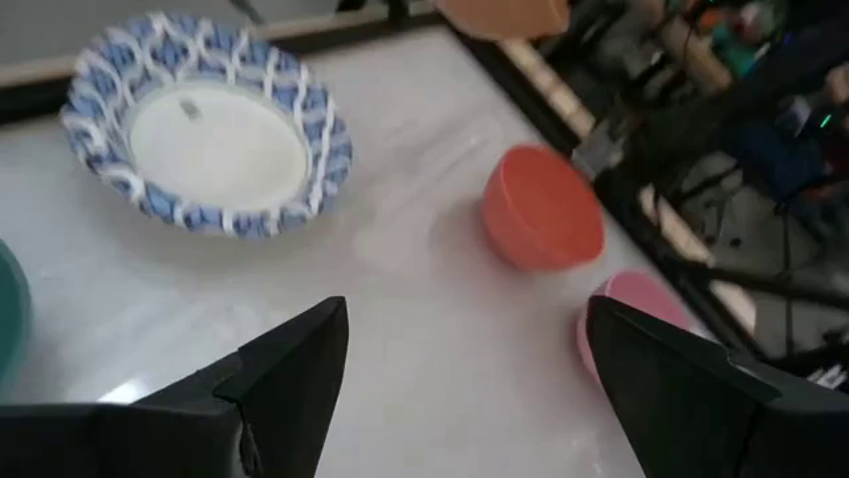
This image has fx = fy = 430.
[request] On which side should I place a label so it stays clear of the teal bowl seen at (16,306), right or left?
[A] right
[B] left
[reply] A
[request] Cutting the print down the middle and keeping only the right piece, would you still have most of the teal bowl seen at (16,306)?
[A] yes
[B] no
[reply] B
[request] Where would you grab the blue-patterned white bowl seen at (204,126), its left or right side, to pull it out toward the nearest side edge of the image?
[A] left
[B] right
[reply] A
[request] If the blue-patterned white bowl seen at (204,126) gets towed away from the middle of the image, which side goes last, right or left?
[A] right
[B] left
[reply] A
